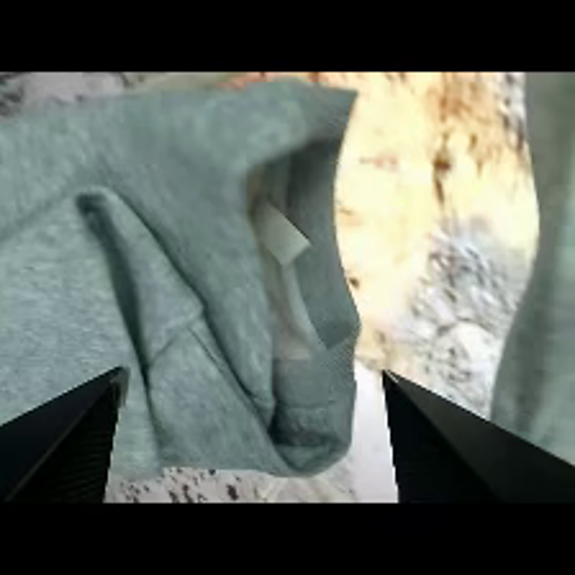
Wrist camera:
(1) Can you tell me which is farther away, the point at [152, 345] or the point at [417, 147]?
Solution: the point at [152, 345]
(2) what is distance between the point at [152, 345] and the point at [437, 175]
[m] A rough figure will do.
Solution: 0.14 m
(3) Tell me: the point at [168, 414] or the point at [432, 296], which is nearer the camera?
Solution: the point at [432, 296]
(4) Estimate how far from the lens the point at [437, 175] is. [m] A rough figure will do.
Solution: 0.22 m
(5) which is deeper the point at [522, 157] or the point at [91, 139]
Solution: the point at [91, 139]
